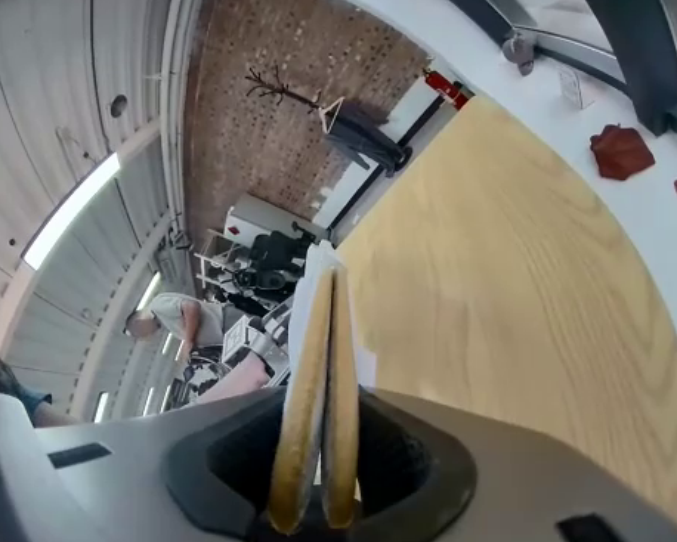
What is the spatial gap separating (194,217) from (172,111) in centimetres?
216.9

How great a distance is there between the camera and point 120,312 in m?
2.535

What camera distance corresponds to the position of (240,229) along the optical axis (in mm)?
2971

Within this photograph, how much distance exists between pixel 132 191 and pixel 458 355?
12.297 feet

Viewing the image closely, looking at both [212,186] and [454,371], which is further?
[212,186]

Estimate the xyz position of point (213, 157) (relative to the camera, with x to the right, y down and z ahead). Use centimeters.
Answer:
(-170.5, -159.5, 264.9)

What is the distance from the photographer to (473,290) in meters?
0.230

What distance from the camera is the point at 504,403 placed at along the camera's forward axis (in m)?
0.150

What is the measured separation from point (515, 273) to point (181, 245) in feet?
15.566

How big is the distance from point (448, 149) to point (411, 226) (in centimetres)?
15.8

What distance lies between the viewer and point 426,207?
1.207 ft

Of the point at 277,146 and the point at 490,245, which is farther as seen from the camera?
the point at 277,146

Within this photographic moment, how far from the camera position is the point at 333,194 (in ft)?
9.993

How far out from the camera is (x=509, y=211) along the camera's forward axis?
21.6cm

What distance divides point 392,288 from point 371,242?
17.0cm

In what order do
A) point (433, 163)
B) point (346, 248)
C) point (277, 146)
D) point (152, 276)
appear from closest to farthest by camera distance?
point (433, 163)
point (346, 248)
point (277, 146)
point (152, 276)

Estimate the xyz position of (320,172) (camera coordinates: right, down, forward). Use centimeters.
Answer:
(-23.0, -129.1, 277.2)

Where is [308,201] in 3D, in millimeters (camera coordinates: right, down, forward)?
(-440, -1027, 3200)

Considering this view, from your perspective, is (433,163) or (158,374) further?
(158,374)

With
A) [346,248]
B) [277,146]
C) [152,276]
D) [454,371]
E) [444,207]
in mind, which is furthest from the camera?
[152,276]

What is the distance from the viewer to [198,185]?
3.056 m

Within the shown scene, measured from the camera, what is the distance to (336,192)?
301.4 centimetres

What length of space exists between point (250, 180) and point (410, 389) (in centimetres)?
336.1
